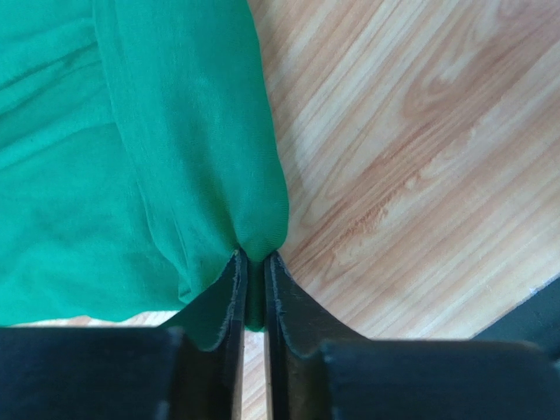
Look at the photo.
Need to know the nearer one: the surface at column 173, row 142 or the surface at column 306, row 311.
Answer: the surface at column 306, row 311
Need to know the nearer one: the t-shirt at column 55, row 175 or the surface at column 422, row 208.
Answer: the surface at column 422, row 208
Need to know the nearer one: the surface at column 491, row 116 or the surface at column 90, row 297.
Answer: the surface at column 491, row 116
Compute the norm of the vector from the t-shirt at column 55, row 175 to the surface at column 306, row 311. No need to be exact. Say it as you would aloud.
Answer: fourteen centimetres
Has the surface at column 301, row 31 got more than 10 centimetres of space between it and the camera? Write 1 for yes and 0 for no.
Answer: 1
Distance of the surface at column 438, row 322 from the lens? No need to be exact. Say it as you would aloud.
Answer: fifteen centimetres
